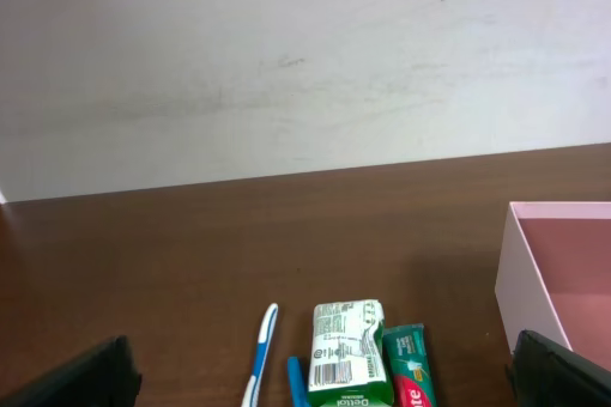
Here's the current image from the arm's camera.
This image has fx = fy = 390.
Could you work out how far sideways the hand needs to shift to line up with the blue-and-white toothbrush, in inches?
left 2.0
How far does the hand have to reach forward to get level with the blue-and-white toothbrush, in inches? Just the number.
6.4
